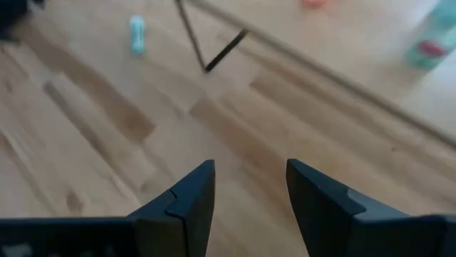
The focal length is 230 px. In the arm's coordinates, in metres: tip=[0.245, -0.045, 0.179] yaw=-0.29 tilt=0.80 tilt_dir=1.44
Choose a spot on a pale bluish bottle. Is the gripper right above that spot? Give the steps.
Pale bluish bottle: pixel (434, 46)
Where the gripper would land: (267, 208)
Error right in the image ~ 0.122 m
Error up in the image ~ 0.085 m
Image right, in the arm's axes = (cos(yaw), sin(yaw)) = (cos(-0.29), sin(-0.29)) = (0.958, -0.286)
Image up, in the arm's axes = (-sin(yaw), cos(yaw)) = (0.286, 0.958)
Move = error right * image right + error up * image up = 0.122 * (0.958, -0.286) + 0.085 * (0.286, 0.958) = (0.141, 0.047) m
New position = tip + move = (0.245, -0.045) + (0.141, 0.047) = (0.386, 0.002) m
Distance to move = sqrt(0.141**2 + 0.047**2) = 0.149 m
Lined up (within 0.02 m)? 0.149 >= 0.02, so no
